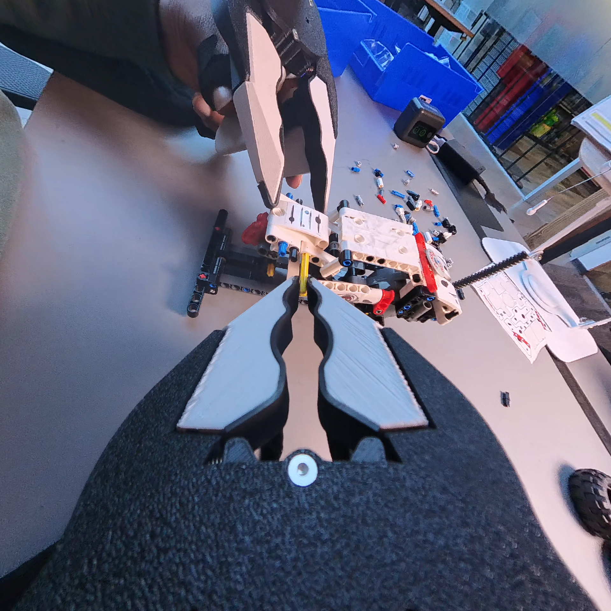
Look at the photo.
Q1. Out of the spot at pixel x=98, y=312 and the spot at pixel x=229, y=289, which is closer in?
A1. spot at pixel x=98, y=312

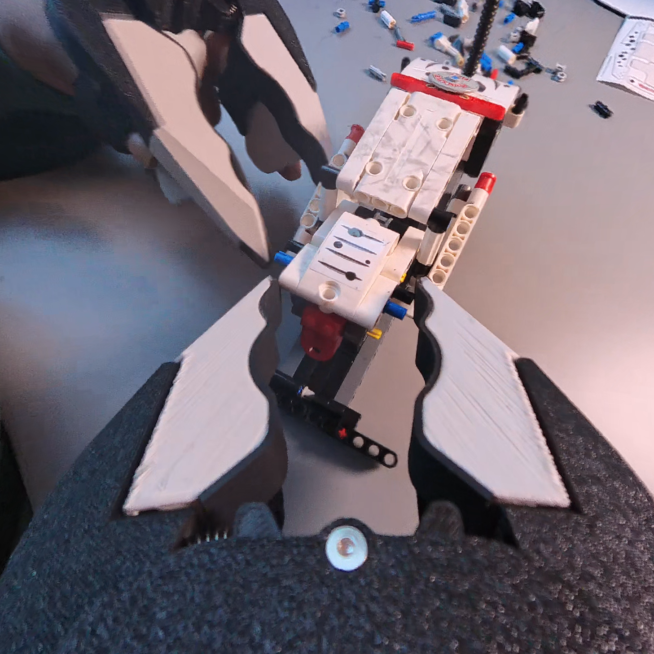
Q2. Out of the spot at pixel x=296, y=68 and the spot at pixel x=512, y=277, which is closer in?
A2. spot at pixel x=296, y=68

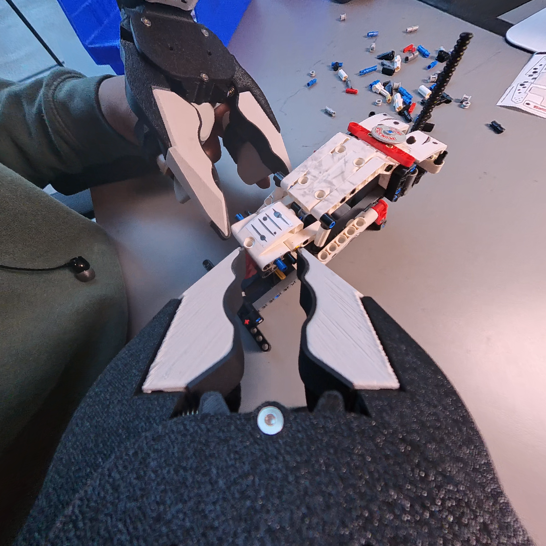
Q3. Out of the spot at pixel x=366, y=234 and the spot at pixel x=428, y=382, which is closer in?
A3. spot at pixel x=428, y=382

